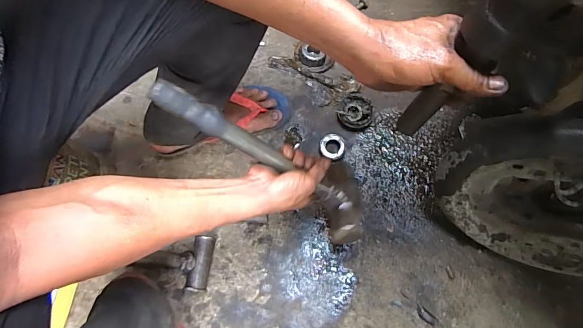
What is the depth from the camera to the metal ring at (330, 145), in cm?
69.8
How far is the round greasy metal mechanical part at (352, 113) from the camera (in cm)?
72.1
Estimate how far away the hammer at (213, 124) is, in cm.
47.7
